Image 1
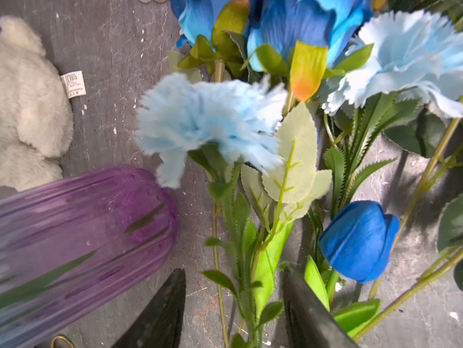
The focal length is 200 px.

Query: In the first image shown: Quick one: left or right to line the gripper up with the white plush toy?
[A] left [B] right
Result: A
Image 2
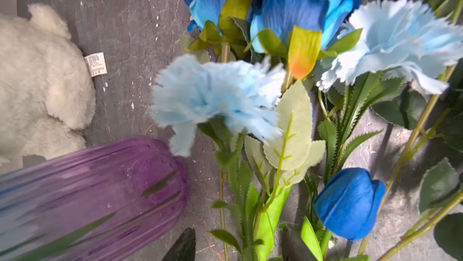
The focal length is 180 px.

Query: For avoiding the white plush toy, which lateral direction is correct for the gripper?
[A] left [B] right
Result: B
